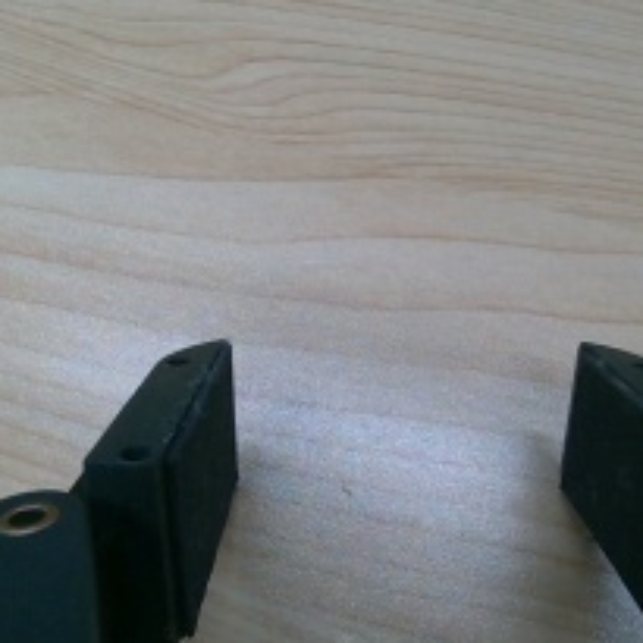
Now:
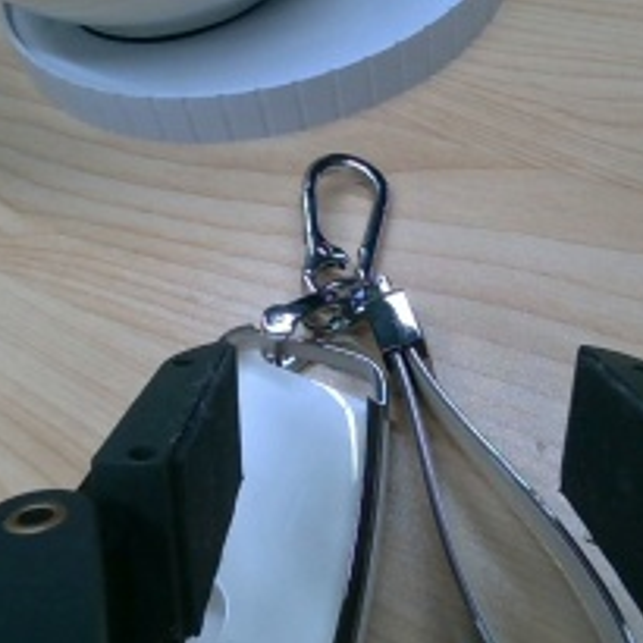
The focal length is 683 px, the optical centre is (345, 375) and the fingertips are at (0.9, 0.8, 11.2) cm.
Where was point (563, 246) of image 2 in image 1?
[55, 175]
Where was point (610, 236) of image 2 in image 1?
[109, 161]
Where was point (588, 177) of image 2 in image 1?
[99, 100]
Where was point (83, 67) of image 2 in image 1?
out of view
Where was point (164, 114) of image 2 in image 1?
out of view
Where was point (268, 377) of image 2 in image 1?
out of view
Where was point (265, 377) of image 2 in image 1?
out of view
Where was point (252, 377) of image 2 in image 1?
out of view
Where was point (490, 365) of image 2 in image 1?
out of view
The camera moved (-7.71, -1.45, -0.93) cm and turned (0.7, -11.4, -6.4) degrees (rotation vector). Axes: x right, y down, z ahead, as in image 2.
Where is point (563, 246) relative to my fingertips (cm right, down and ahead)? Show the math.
Same point in image 1: (55, 175)
Lens distortion: small
Corrected for the turn = (55, 175) rotated by (-0.7, 11.4, 6.4) degrees = (227, 173)
Parallax in x = 227 − 563 = -336 px
Pixels from centre = 227 − 345 = -118 px
Depth = (focal length × move right − pixels from centre × move ahead) / parallax = (683 × (-7.71) − (-118) × (-0.93)) / (-336) = (-5265.93 − 109.74) / (-336) = -5375.67 / (-336) = 16.0 cm
Right of the camera = (x − centre x) × depth / focal length = (563 − 345) × 16.0 / 683 = 5.1 cm
Down from the camera = (y − centre y) × depth / focal length = (246 − 375) × 16.0 / 683 = -3.0 cm
From the fingertips = (right, down, depth) − fingertips = (5.1, -3.0, 16.0) − (0.9, 0.8, 11.2) = (4.2, -3.8, 4.8) cm
Would the fingertips close on that exact spot? no
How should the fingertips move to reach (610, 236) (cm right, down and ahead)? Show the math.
Same point in image 1: (109, 161)
Lens distortion: small
Corrected for the turn = (109, 161) rotated by (-0.7, 11.4, 6.4) degrees = (277, 163)
Parallax in x = 277 − 610 = -333 px
Pixels from centre = 277 − 345 = -68 px
Depth = (focal length × move right − pixels from centre × move ahead) / parallax = (683 × (-7.71) − (-68) × (-0.93)) / (-333) = (-5265.93 − 63.24) / (-333) = -5329.17 / (-333) = 16.0 cm
Right of the camera = (x − centre x) × depth / focal length = (610 − 345) × 16.0 / 683 = 6.2 cm
Down from the camera = (y − centre y) × depth / focal length = (236 − 375) × 16.0 / 683 = -3.3 cm
From the fingertips = (right, down, depth) − fingertips = (6.2, -3.3, 16.0) − (0.9, 0.8, 11.2) = (5.3, -4.1, 4.8) cm
Would the fingertips close on that exact spot? no
